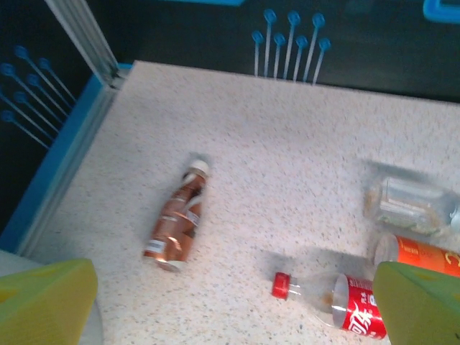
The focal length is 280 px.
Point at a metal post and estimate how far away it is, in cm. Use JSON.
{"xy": [83, 36], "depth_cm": 51.4}
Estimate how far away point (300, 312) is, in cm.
35.6
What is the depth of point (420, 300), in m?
0.071
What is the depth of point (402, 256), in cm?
32.0
